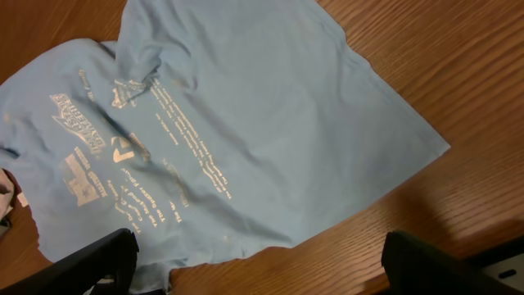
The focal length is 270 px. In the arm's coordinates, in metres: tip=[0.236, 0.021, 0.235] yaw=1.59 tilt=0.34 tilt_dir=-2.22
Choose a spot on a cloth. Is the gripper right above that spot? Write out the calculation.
Cloth: at (211, 133)
Spot straight below the gripper: (315, 133)
Gap right in the picture ≈ -0.141 m
Gap up in the picture ≈ -0.008 m
Picture right, in the arm's axes = (cos(yaw), sin(yaw)) = (cos(1.59), sin(1.59)) = (-0.019, 1.000)
Picture up, in the arm's axes = (-sin(yaw), cos(yaw)) = (-1.000, -0.019)
Move = gap right × picture right + gap up × picture up = -0.141 × (-0.019, 1.000) + (-0.008) × (-1.000, -0.019) = (0.011, -0.141) m
Goal = tip + move = (0.236, 0.021) + (0.011, -0.141) = (0.247, -0.120) m
Distance to move = √(0.011² + (-0.141)²) = 0.141 m
Lined up (within 0.02 m)? 0.141 ≥ 0.02, so no
